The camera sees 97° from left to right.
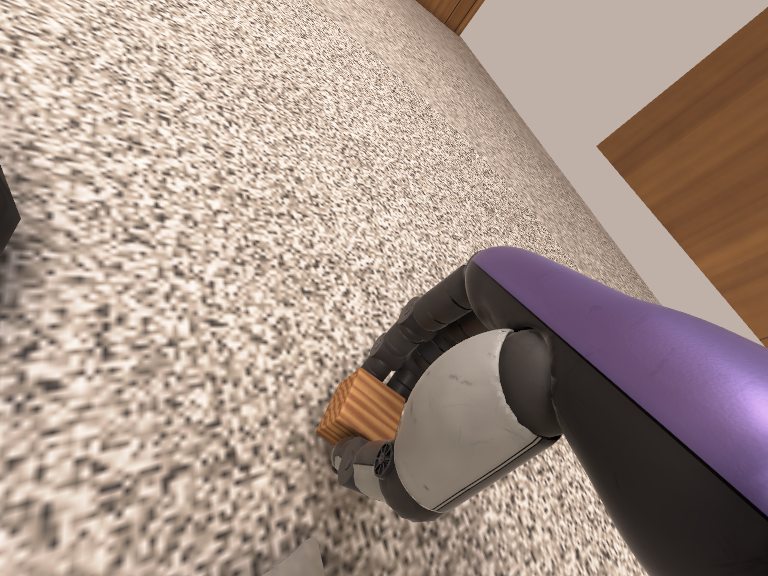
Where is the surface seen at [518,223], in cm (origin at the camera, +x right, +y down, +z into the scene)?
(36.3, -17.4, 90.8)

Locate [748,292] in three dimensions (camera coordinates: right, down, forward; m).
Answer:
(3.503, 0.043, 3.238)

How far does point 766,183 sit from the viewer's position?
3169mm

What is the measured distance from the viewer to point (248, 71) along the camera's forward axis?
53.5 centimetres

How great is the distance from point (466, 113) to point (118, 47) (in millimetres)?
1085

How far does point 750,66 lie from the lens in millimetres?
3268

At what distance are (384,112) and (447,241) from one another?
0.372 metres

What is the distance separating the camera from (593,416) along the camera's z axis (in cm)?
9.0

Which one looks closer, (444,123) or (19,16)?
(19,16)

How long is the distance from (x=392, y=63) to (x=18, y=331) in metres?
1.099

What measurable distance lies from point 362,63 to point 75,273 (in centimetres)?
85.0

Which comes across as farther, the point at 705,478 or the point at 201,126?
the point at 201,126

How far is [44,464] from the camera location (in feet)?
0.635

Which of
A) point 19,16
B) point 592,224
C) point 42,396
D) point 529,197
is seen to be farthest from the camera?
point 592,224

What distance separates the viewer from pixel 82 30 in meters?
0.382

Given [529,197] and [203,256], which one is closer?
[203,256]

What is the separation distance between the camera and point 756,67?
3.238 m

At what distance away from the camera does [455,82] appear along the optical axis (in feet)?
4.584

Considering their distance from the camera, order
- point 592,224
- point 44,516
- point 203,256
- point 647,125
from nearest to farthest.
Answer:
point 44,516, point 203,256, point 592,224, point 647,125

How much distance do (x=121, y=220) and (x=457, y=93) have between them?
133.7 cm

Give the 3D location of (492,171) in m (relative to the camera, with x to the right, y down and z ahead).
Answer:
(0.330, -0.355, 1.026)

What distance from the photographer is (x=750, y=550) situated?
0.061m

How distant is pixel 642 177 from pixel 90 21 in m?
4.928
